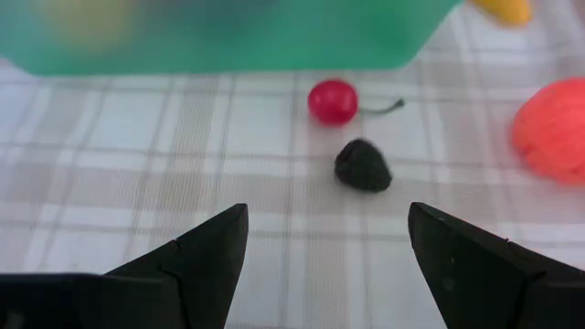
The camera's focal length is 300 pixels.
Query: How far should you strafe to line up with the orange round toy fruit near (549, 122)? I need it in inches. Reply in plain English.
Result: The left/right displacement of the orange round toy fruit near (549, 122) relative to the tool tip is 4 inches to the right.
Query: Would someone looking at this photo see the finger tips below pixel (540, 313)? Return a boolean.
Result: False.
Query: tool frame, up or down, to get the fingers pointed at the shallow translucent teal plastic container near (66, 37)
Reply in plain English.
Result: For pointing at the shallow translucent teal plastic container near (66, 37), the required vertical shift in the gripper's frame is up.
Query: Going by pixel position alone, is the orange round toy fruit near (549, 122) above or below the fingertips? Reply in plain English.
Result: In the image, the orange round toy fruit near (549, 122) is above the fingertips.
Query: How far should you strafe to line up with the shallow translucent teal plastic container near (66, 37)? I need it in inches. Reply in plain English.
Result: The left/right displacement of the shallow translucent teal plastic container near (66, 37) relative to the tool tip is 5 inches to the left.
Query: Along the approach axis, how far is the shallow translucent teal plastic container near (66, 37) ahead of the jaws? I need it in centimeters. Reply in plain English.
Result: Only counting the approach direction, the shallow translucent teal plastic container near (66, 37) is forward of the fingertip plane by 6 centimeters.
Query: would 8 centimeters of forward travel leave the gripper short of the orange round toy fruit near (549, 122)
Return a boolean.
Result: False
